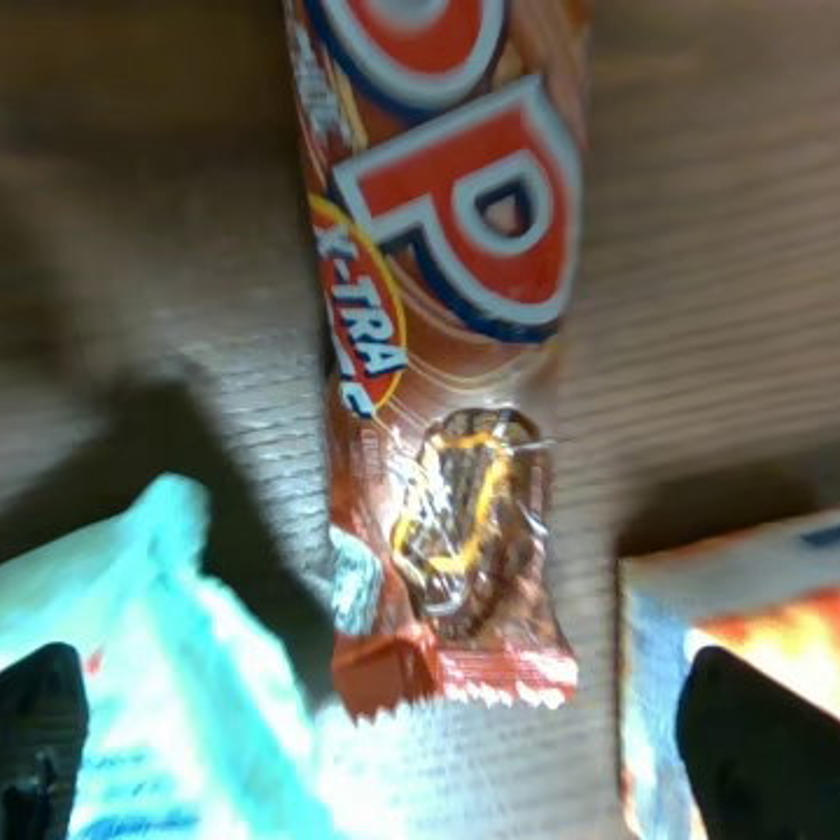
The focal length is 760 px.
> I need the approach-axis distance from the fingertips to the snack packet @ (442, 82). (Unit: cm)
3.5 centimetres
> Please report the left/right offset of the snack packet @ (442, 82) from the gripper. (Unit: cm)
right: 0.9 centimetres
